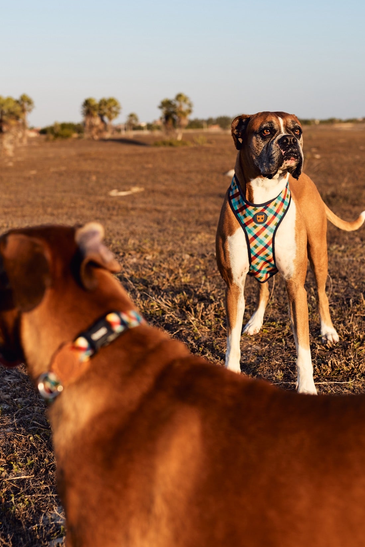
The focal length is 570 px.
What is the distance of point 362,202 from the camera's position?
16.5 m

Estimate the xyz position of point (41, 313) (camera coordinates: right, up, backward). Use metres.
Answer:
(-0.43, -0.12, -1.76)

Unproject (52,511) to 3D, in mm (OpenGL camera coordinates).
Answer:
(-707, -1287, -3150)

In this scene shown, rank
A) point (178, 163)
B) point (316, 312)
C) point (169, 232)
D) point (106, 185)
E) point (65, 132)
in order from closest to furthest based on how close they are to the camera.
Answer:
point (316, 312)
point (169, 232)
point (106, 185)
point (178, 163)
point (65, 132)

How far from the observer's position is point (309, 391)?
4.33 meters

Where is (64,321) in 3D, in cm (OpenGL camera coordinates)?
(-36, -15, -175)

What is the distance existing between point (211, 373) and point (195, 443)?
23 centimetres

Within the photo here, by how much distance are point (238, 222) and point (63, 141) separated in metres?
69.8

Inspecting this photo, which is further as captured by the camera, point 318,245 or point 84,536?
point 318,245

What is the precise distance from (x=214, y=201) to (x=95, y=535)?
17.4 meters

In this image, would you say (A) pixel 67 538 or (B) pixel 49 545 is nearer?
(A) pixel 67 538

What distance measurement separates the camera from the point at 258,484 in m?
1.49

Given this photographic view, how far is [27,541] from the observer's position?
2916 millimetres

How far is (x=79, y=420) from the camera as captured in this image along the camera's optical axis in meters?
1.69

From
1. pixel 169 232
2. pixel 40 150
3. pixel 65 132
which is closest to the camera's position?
pixel 169 232

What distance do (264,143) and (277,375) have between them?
194 cm

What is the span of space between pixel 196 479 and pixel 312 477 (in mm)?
304

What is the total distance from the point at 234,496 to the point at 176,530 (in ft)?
0.59

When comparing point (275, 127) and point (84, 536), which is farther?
point (275, 127)

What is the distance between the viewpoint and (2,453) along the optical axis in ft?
12.1

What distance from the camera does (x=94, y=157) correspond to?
41.9 m

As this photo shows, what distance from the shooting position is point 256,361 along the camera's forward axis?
5.21 meters

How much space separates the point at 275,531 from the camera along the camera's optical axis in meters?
1.45
